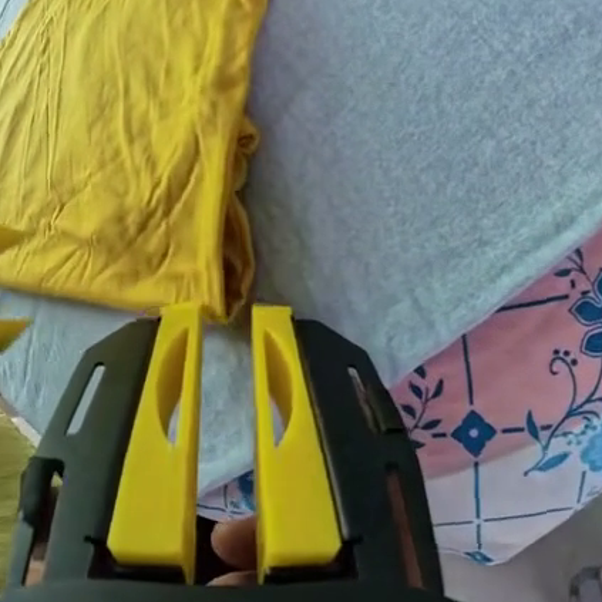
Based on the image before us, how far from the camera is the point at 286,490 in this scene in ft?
0.23

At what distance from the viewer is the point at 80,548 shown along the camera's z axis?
0.05 meters

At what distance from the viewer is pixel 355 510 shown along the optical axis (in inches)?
2.61

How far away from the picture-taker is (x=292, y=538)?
0.06 metres

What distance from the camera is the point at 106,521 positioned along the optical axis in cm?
5.6

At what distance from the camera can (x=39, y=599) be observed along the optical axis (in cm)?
3.8

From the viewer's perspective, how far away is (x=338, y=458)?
0.07 m

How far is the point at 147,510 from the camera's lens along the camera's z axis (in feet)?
0.19

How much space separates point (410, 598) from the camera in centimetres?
4.8
